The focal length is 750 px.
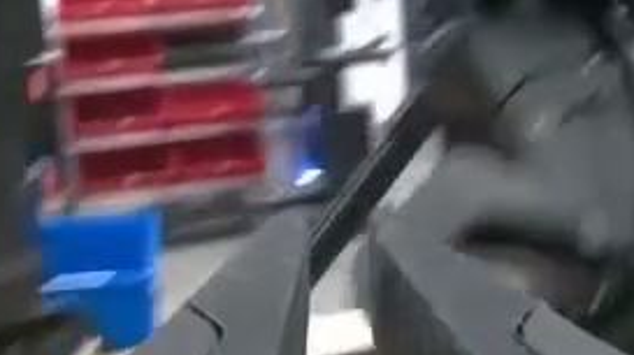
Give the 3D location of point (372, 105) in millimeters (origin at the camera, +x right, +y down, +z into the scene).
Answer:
(278, -372, 3856)

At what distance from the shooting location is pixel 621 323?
0.627ft

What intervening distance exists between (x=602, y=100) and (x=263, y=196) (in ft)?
11.641

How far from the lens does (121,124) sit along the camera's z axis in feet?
11.631

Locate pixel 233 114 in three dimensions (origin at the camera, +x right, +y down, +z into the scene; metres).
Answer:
(-0.415, -0.311, 3.673)

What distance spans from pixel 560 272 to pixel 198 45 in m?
3.525

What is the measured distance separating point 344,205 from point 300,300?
1.485 feet

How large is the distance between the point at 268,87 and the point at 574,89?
3.511 meters

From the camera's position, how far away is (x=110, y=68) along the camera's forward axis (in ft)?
11.481

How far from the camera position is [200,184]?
12.049ft

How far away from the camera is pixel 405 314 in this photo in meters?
0.086

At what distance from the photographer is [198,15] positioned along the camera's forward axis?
3.556 m

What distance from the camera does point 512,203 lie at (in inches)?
6.82

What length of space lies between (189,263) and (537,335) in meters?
3.521

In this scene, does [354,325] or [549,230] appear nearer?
[549,230]

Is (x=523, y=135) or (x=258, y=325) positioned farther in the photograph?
(x=523, y=135)

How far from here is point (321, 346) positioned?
2.069ft

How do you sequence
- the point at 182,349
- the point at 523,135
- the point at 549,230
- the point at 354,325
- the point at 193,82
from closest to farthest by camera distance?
the point at 182,349, the point at 549,230, the point at 523,135, the point at 354,325, the point at 193,82

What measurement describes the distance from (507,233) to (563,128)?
7.0cm

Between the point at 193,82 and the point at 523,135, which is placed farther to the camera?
the point at 193,82

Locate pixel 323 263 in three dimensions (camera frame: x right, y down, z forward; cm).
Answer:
(0.4, 5.9, 53.3)

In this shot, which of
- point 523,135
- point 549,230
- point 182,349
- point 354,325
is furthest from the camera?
point 354,325

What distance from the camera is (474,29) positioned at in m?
0.268
